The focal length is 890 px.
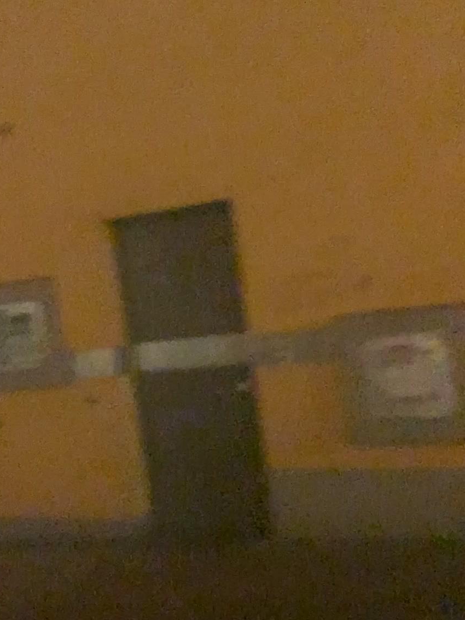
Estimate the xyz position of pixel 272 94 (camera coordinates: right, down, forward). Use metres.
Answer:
(0.22, -1.18, 4.92)

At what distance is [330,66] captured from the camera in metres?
4.76

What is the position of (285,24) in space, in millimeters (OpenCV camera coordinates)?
(283, -1538, 4845)

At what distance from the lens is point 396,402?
4776 millimetres

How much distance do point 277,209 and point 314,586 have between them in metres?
2.02

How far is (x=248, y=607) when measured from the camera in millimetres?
4200

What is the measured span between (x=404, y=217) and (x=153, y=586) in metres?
2.36

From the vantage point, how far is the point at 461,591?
401 centimetres

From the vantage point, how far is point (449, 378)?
15.2 feet

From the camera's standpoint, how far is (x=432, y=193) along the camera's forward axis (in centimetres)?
460

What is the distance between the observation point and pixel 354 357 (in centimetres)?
485

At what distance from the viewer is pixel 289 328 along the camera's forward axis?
16.4ft

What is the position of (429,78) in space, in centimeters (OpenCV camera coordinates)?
(99, -117, 456)

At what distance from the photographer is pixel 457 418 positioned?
4.65 meters
